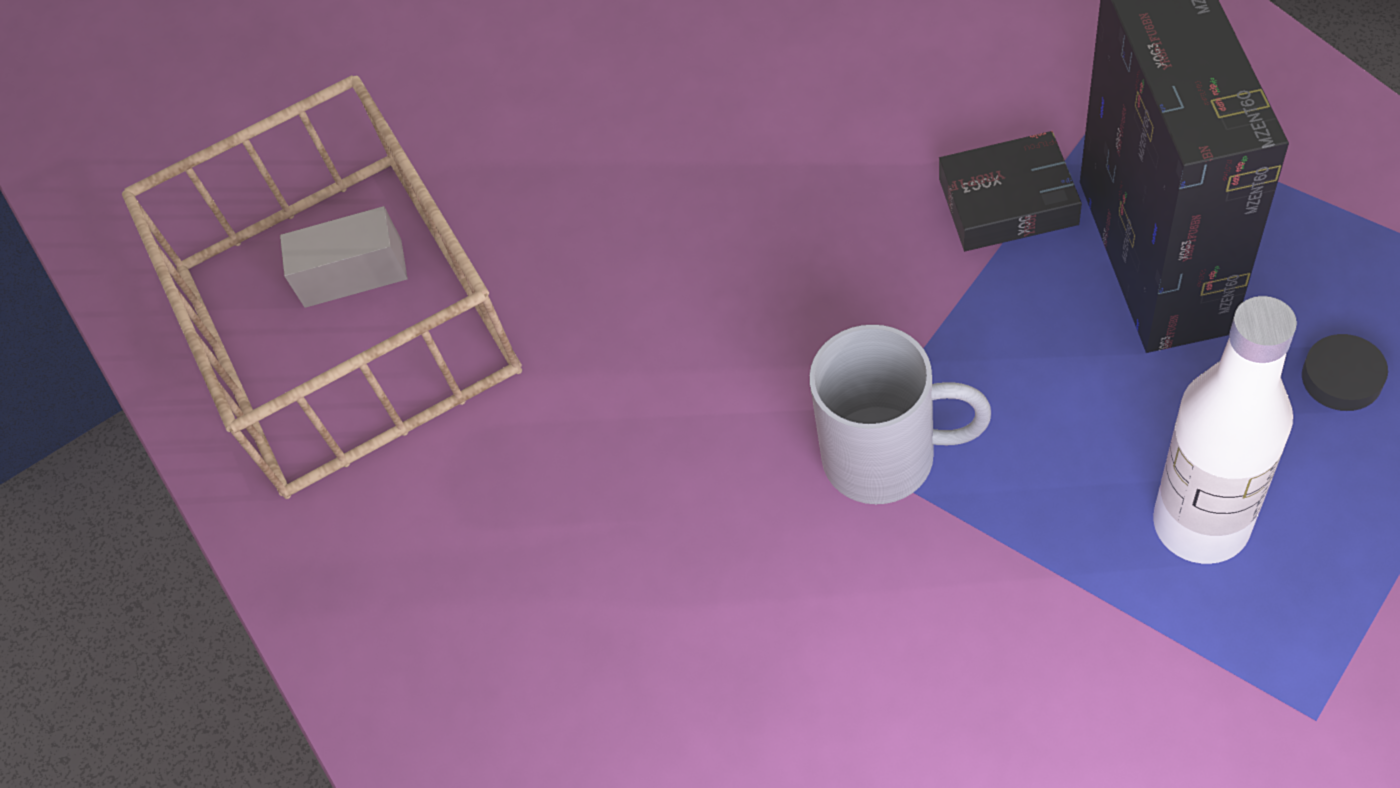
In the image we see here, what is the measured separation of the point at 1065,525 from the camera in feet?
3.23

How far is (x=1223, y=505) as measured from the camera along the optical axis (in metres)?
0.89

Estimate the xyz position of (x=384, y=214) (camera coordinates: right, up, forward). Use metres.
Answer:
(-0.236, 0.134, 1.146)

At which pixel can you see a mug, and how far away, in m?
[877, 393], 1.029 m

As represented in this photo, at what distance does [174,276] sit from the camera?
1132 mm

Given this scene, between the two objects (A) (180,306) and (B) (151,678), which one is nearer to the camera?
(A) (180,306)

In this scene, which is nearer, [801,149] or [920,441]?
[920,441]

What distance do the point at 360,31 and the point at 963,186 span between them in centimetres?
54.8

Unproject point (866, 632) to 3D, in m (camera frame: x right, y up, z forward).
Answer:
(0.105, -0.151, 0.968)

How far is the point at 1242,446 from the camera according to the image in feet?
2.74

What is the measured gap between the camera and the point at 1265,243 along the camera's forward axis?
1073 mm

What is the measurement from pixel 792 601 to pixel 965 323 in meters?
0.24

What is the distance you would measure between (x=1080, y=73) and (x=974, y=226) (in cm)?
18.6

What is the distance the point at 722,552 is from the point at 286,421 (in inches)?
13.50

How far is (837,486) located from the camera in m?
1.02

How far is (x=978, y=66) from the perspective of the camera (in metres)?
1.19

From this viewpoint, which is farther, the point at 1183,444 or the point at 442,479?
the point at 442,479

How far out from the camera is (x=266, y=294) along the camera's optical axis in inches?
46.33
